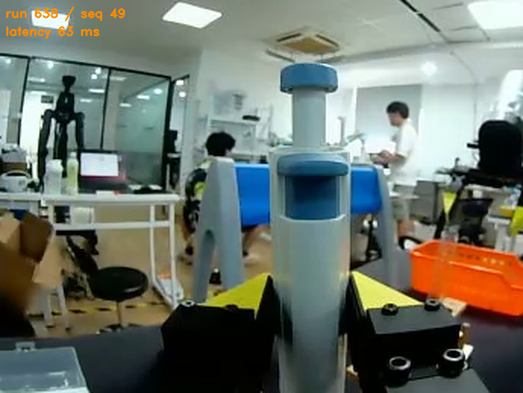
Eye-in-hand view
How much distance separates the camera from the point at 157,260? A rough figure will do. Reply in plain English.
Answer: The point at 157,260 sits about 9 ft away.
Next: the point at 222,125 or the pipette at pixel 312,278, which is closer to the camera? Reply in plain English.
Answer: The pipette at pixel 312,278 is in front.
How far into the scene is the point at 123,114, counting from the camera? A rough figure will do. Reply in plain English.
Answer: Estimated at 17 ft.
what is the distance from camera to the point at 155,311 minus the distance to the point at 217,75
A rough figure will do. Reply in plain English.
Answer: About -10 ft.
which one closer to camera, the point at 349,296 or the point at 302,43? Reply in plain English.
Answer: The point at 349,296 sits closer.
